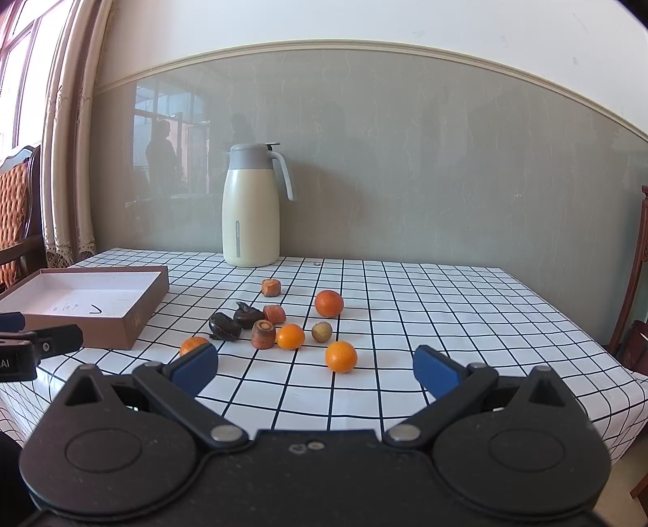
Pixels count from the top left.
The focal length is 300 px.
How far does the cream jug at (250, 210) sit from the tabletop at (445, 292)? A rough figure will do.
About 0.44m, straight-line.
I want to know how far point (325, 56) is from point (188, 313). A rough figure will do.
It comes to 0.68m.
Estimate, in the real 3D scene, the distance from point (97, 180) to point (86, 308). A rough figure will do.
About 0.61m apart.
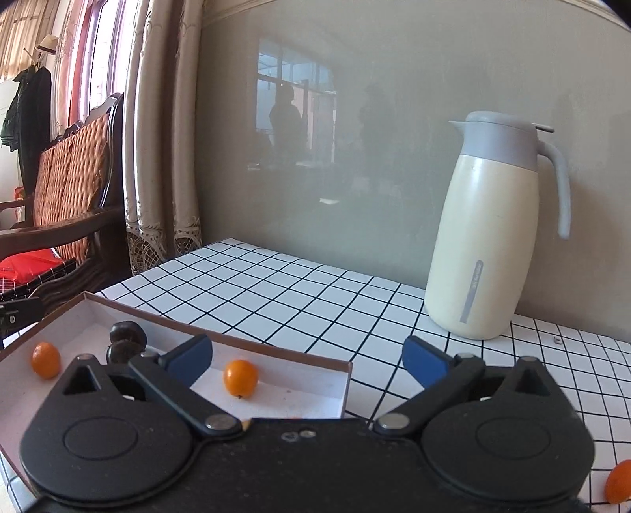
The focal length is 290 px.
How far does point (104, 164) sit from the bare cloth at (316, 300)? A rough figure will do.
About 0.70m, straight-line.
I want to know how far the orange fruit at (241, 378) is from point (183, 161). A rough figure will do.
It comes to 0.52m.
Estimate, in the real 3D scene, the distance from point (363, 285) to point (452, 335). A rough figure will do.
About 0.16m apart.
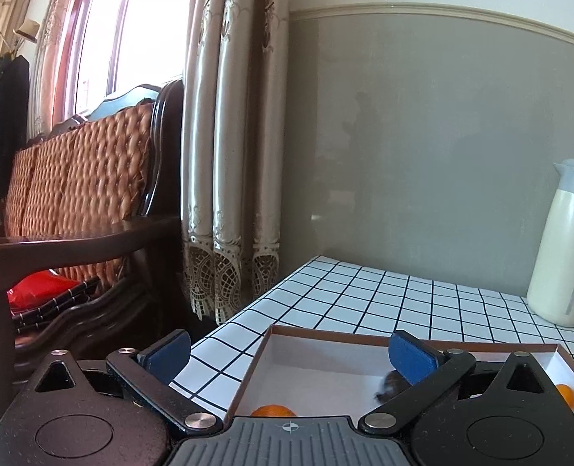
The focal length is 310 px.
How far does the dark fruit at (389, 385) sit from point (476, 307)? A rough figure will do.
About 0.27m, straight-line.
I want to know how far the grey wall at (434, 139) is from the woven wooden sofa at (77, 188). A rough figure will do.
It comes to 0.96m.
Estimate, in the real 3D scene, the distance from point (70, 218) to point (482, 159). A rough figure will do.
About 1.09m apart.
